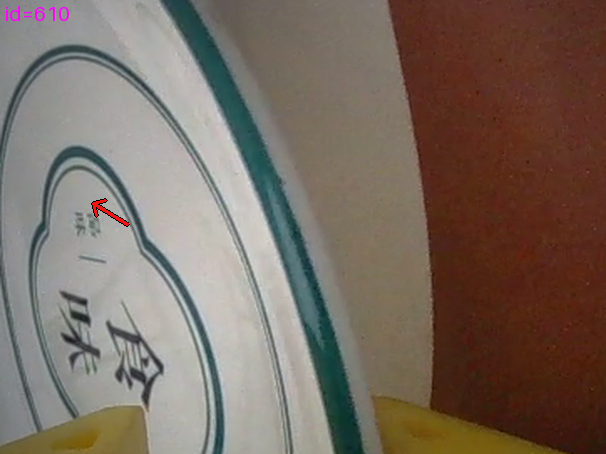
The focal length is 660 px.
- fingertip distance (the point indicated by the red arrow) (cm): 6.8
